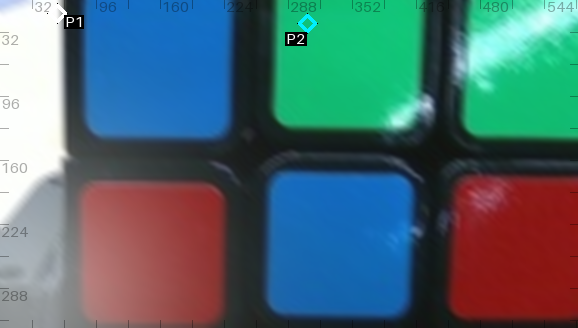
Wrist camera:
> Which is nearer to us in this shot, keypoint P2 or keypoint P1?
Keypoint P2
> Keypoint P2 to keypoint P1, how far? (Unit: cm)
44.6 cm
